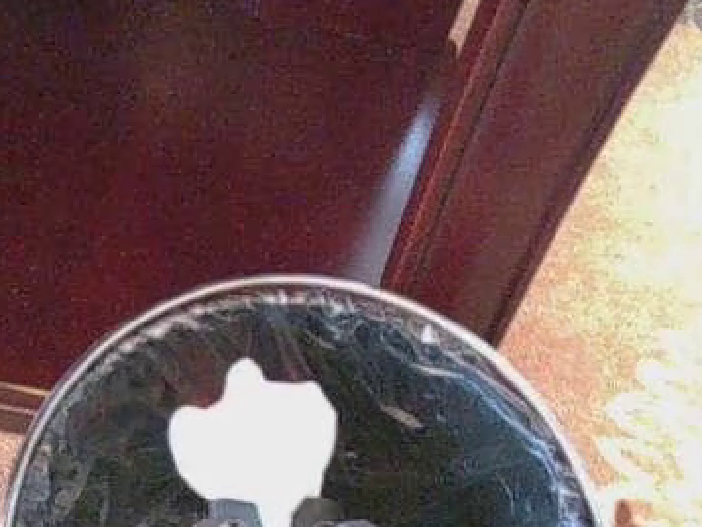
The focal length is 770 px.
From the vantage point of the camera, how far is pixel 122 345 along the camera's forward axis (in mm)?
288

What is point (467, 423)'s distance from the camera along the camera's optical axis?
1.083 feet

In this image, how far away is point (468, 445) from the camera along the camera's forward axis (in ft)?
1.083

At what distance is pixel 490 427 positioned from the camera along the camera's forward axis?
32.6cm

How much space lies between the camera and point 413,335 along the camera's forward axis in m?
0.326

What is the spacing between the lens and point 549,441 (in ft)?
1.021

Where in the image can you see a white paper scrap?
(248, 433)

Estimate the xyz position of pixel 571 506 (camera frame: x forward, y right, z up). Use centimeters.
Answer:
(30.3, 8.4, -9.4)

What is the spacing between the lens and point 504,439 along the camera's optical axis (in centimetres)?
32.3

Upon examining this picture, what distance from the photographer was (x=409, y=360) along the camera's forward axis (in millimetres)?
330

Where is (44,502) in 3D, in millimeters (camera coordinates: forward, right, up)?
(265, -113, -88)
